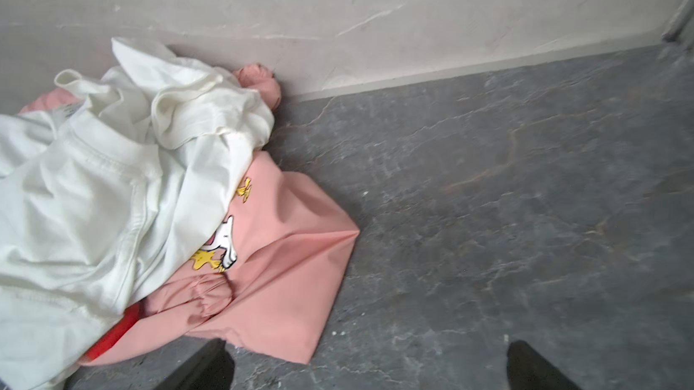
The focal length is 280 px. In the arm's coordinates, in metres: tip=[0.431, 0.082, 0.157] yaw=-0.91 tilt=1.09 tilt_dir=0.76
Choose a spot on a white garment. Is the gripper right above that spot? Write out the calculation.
White garment: at (109, 181)
Where the gripper would land: (404, 379)
Offset right in the image ≈ -0.213 m
Offset up in the image ≈ 0.122 m
Image right, in the arm's axes = (cos(yaw), sin(yaw)) = (cos(-0.91), sin(-0.91)) = (0.614, -0.790)
Image up, in the arm's axes = (-sin(yaw), cos(yaw)) = (0.790, 0.614)
Move = offset right · image right + offset up · image up = -0.213 · (0.614, -0.790) + 0.122 · (0.790, 0.614) = (-0.034, 0.243) m
Goal = tip + move = (0.431, 0.082) + (-0.034, 0.243) = (0.397, 0.325) m
Distance to move = √((-0.034)² + 0.243²) = 0.245 m
Lined up (within 0.02 m)? 0.245 ≥ 0.02, so no
